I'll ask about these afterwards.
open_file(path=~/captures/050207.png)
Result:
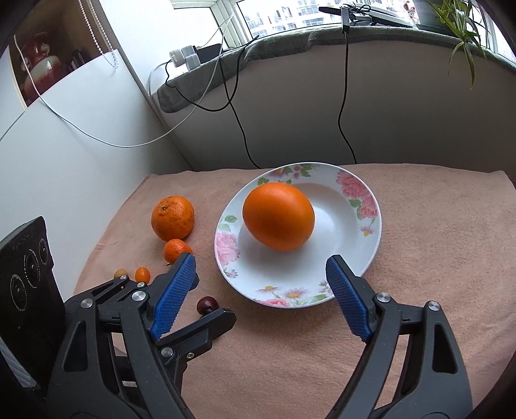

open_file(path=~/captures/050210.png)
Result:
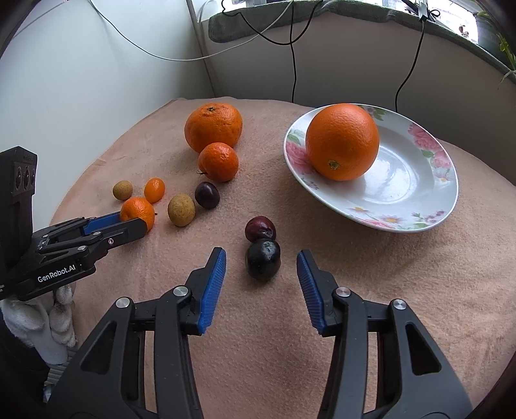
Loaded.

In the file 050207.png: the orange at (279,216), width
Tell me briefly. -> That'd be about 7.1 centimeters.
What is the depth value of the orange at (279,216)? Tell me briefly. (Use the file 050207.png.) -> About 17.0 centimeters.
